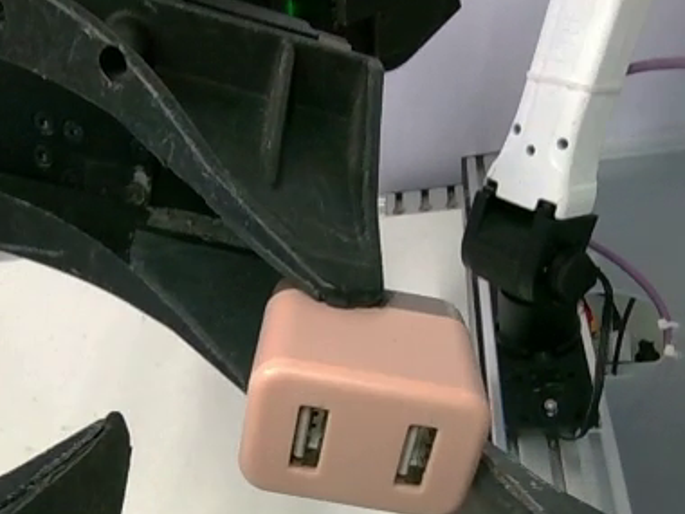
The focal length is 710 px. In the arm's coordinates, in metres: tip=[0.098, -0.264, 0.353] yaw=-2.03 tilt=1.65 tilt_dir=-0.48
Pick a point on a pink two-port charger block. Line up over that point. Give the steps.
Pink two-port charger block: at (361, 426)
Going straight down, the gripper lands at: (286, 440)
Gap right in the image ≈ 0.020 m
Gap up in the image ≈ -0.017 m
Image right, in the arm's axes = (cos(yaw), sin(yaw)) = (cos(-2.03), sin(-2.03)) = (-0.443, -0.896)
Image up, in the arm's axes = (-sin(yaw), cos(yaw)) = (0.896, -0.443)
Move = gap right · image right + gap up · image up = 0.020 · (-0.443, -0.896) + (-0.017) · (0.896, -0.443) = (-0.024, -0.010) m
New position = tip + move = (0.098, -0.264) + (-0.024, -0.010) = (0.074, -0.274) m
Length of the move = √((-0.024)² + (-0.010)²) = 0.026 m
Lined up before the move (within 0.02 m)? 0.026 ≥ 0.02, so no
